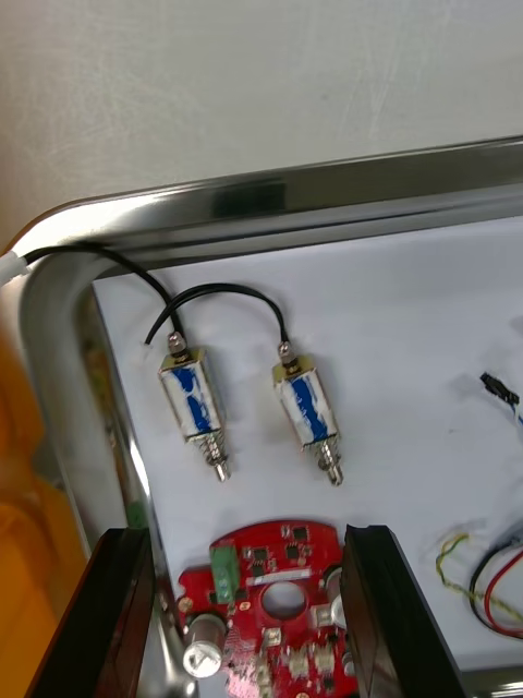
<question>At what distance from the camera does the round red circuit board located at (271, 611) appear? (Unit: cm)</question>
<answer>Roughly 18.4 cm.</answer>
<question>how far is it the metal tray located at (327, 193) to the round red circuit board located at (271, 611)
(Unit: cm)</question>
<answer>Roughly 17.2 cm.</answer>
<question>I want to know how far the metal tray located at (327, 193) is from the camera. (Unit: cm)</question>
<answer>Roughly 11.5 cm.</answer>
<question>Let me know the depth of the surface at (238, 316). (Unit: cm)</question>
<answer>Roughly 15.4 cm.</answer>
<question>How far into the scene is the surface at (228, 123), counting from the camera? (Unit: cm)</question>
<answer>Roughly 13.8 cm.</answer>
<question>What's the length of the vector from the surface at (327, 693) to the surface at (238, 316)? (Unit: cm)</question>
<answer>Roughly 17.2 cm.</answer>
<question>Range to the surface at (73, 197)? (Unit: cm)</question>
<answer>Roughly 14.4 cm.</answer>
